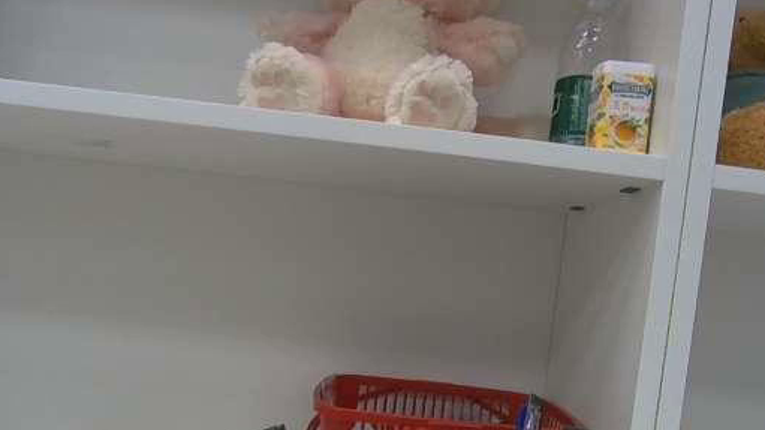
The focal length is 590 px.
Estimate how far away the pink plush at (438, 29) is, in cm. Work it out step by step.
True size ≈ 22.3 cm
Edge pixels: (290, 13), (522, 39)
Size in the image = √((522 - 290)² + (39 - 13)²) = 233 px
Depth = focal length × true size / size in the image = 590 × 22.3 / 233 = 56.5 cm
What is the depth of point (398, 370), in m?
0.683
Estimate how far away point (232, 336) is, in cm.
67.5
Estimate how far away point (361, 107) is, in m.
0.522
